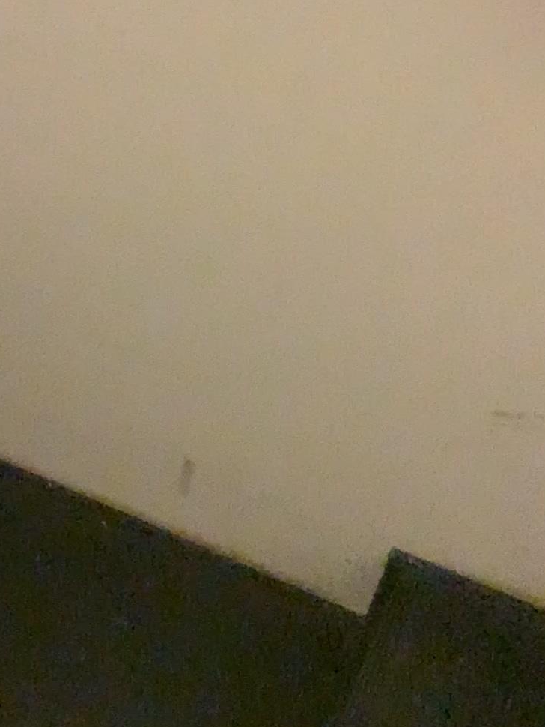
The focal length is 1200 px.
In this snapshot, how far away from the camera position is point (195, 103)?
1.08 meters

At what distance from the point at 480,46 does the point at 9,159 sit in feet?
1.74

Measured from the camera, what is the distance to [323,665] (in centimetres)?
153

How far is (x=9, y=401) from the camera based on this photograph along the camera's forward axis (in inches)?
62.3

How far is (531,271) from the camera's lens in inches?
42.2

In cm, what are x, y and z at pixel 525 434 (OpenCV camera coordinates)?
(25, 7, 123)

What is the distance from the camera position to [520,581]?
141 cm

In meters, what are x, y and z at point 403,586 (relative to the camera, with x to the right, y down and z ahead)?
(0.16, 0.27, 1.46)

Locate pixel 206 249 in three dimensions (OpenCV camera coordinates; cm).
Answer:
(-7, -12, 122)

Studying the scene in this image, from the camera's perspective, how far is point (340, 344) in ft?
4.07

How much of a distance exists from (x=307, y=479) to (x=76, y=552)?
1.22 ft

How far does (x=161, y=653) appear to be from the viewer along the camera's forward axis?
154 centimetres

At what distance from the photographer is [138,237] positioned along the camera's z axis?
124 cm

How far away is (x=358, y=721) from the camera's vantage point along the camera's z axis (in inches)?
51.9

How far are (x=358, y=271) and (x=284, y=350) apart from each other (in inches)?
6.4
